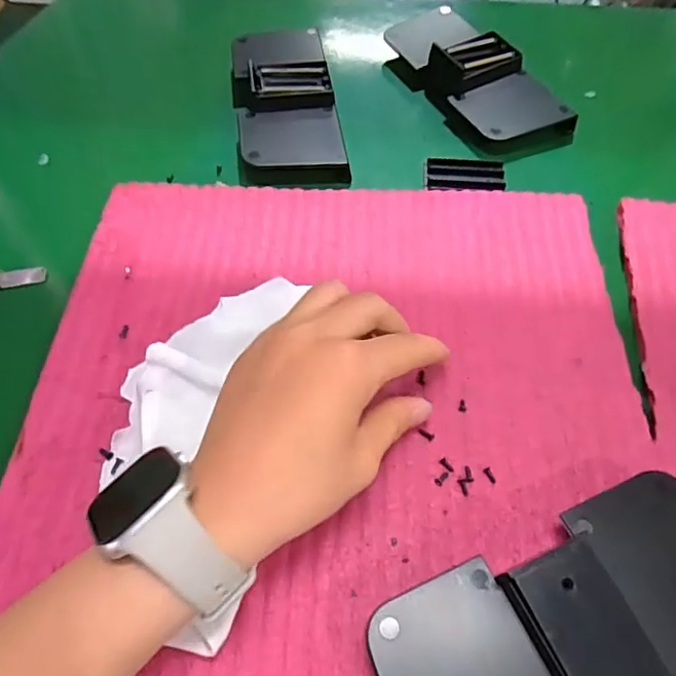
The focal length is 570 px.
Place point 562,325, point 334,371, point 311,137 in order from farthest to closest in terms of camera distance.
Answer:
point 311,137 > point 562,325 > point 334,371

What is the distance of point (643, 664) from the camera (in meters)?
0.213

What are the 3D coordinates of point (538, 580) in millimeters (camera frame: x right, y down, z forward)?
(78, 95, 224)

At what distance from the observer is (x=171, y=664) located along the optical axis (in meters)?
0.236

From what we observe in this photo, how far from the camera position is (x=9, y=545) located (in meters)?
0.259

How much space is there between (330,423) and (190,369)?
0.100 m

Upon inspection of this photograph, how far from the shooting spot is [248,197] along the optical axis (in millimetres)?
379

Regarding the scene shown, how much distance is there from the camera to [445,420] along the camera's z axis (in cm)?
29.4

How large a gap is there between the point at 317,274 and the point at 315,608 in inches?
7.16

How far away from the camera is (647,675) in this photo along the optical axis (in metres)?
0.212

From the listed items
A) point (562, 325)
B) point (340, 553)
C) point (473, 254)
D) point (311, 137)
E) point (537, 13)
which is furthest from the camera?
point (537, 13)

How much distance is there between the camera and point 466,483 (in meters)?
0.276

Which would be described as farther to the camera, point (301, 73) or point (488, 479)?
point (301, 73)

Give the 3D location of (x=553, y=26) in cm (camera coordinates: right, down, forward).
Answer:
(18.8, -27.2, 50.1)

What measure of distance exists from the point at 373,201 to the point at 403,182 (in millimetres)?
32

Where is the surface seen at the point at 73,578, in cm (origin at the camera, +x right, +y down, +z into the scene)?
(-9.4, 8.6, 20.5)

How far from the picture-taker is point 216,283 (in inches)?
13.43

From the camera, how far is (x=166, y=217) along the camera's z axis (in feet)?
1.207

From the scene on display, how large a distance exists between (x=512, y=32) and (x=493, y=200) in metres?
0.217

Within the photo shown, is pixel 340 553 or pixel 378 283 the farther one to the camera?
pixel 378 283

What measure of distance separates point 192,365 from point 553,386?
7.41 inches

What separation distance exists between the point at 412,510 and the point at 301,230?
0.609 ft

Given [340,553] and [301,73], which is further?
[301,73]
